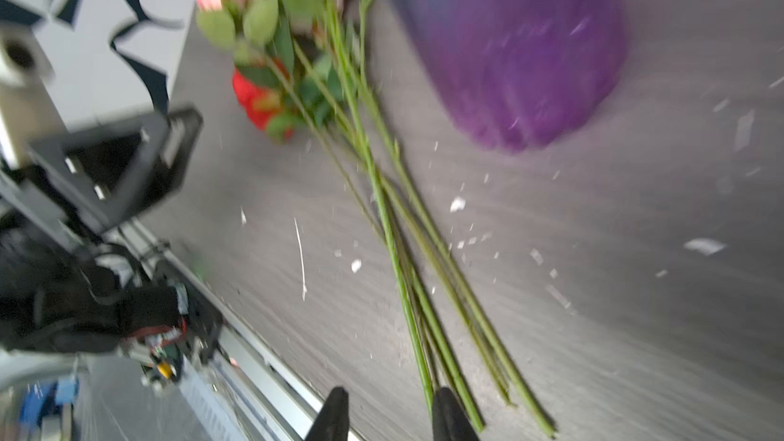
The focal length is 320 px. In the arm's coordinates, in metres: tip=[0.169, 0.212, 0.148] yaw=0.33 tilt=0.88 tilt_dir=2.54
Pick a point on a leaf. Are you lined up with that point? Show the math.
Leaf: pixel (215, 21)
Going straight down, the gripper lands at: (516, 339)
Offset right in the picture ≈ -0.259 m
Offset up in the picture ≈ 0.292 m
Picture right, in the arm's axes = (cos(yaw), sin(yaw)) = (cos(0.33), sin(0.33)) = (0.946, 0.324)
Picture up, in the arm's axes = (-sin(yaw), cos(yaw)) = (-0.324, 0.946)
Move = offset right * picture right + offset up * picture up = -0.259 * (0.946, 0.324) + 0.292 * (-0.324, 0.946) = (-0.340, 0.192) m
Target = tip + move = (0.169, 0.212) + (-0.340, 0.192) = (-0.171, 0.404) m
Distance to move = sqrt((-0.340)^2 + 0.192^2) = 0.390 m
Lined up (within 0.02 m)? 0.390 >= 0.02, so no
